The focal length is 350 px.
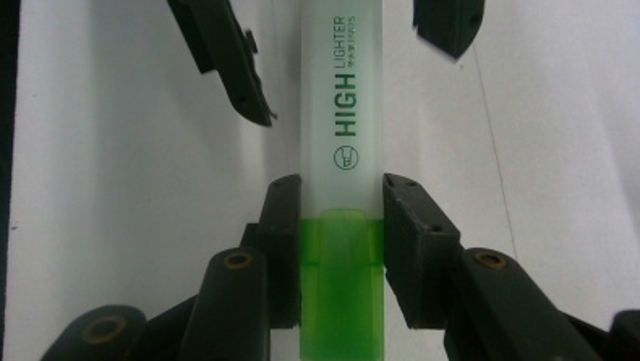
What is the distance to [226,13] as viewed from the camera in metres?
0.079

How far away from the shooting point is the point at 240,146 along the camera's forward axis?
145 mm

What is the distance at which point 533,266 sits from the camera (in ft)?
0.489

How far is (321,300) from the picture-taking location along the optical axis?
0.080 meters

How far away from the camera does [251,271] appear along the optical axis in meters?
0.064

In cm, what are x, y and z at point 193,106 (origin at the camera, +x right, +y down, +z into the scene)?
(-5.3, -3.1, 14.6)

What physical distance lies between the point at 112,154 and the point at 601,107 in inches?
8.55

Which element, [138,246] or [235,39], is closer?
[235,39]

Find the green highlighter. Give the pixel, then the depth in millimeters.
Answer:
[341, 152], 84 millimeters

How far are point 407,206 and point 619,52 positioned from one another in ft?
0.557

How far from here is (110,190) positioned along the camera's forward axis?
13.6 cm

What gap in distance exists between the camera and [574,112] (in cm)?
16.4

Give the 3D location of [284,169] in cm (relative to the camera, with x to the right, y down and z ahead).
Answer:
(-1.5, -0.5, 14.6)

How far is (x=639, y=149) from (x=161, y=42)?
21.9 centimetres

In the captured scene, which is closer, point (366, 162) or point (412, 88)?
point (366, 162)

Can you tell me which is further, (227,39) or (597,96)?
(597,96)

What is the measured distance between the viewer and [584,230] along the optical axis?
154mm
